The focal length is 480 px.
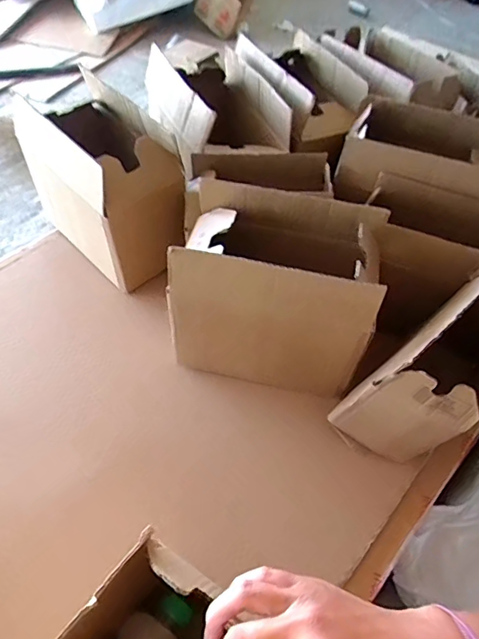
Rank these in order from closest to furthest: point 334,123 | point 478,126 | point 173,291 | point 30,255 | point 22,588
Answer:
point 173,291
point 22,588
point 478,126
point 30,255
point 334,123

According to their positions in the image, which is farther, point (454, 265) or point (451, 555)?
point (451, 555)

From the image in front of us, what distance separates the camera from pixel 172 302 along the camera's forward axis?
54.0 centimetres

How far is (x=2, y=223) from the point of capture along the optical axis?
191.2 centimetres

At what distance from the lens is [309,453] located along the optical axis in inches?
24.44

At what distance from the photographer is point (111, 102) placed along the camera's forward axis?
0.677 meters

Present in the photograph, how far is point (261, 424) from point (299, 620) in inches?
14.43

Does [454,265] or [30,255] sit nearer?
[454,265]

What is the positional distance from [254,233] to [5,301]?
38.6 centimetres

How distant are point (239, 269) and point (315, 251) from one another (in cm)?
16.6

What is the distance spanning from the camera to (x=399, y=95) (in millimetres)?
722

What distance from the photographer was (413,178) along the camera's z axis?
63.5 centimetres

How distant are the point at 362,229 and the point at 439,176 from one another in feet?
0.577

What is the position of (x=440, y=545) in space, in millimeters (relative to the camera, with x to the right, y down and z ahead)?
(343, 385, 814)

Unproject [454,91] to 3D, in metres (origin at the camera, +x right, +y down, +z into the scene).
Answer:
(0.349, -0.369, 0.774)

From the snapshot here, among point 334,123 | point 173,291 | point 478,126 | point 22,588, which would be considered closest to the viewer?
point 173,291

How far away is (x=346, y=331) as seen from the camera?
1.726 ft

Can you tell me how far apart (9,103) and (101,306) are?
2.267 metres

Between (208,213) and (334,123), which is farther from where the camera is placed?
(334,123)

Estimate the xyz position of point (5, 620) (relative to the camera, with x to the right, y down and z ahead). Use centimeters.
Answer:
(-27.3, 35.2, 55.9)

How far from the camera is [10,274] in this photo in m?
0.727

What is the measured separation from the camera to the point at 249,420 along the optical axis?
2.109 ft

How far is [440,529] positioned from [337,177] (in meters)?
0.619
